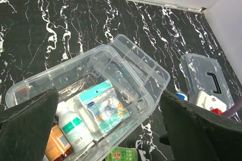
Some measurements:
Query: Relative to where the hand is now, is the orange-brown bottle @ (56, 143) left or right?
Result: Left
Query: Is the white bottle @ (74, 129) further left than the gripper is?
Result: Yes
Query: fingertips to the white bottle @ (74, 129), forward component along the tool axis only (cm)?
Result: 4.7 cm
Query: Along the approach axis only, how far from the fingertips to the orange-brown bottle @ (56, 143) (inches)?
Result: 0.6 in
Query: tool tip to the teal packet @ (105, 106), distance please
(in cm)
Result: 22.9 cm
